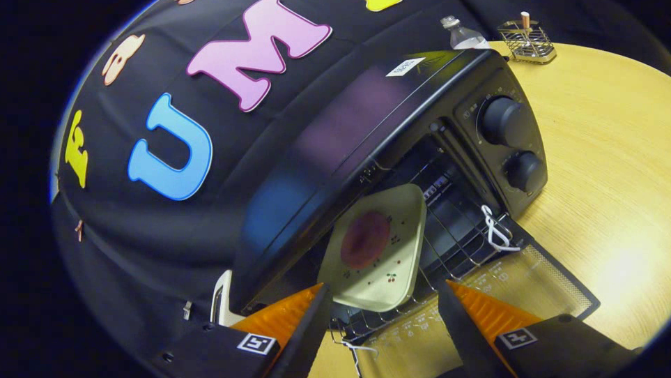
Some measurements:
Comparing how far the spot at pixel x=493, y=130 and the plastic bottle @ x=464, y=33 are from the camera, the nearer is the spot at pixel x=493, y=130.
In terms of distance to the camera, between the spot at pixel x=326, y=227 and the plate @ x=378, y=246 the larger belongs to the plate @ x=378, y=246.
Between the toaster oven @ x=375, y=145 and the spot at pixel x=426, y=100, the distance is 4.0 cm.
